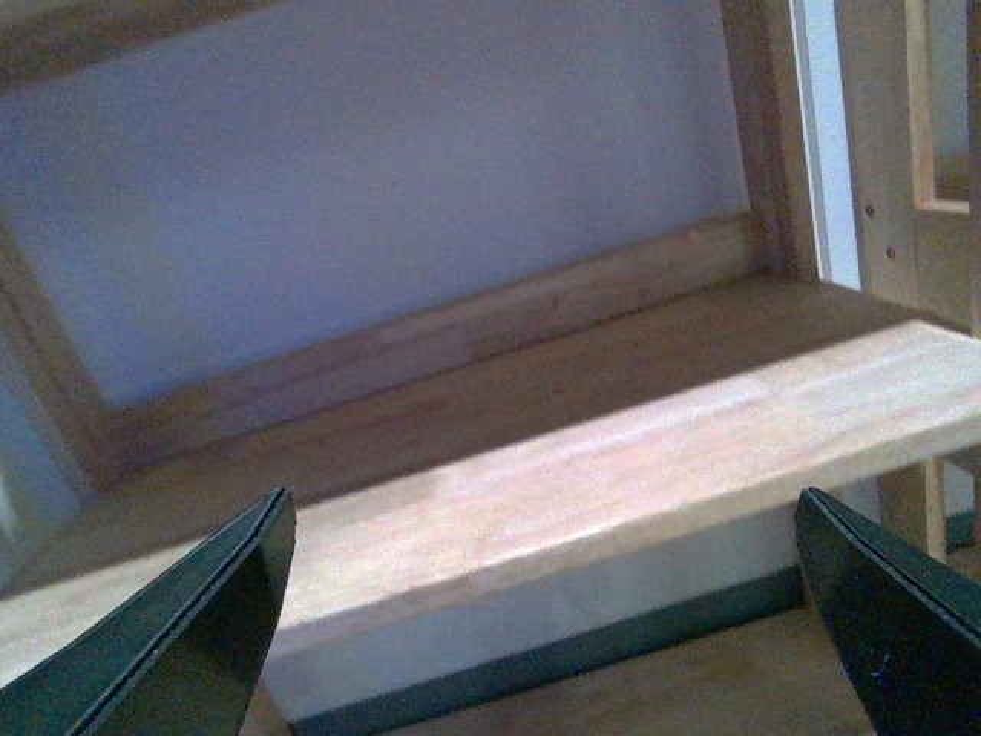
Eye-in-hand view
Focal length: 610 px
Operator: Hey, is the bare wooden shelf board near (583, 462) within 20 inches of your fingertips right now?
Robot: Yes
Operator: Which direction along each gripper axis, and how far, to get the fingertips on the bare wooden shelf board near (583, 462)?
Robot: Right 1.8 inches, down 6.0 inches and forward 8.1 inches
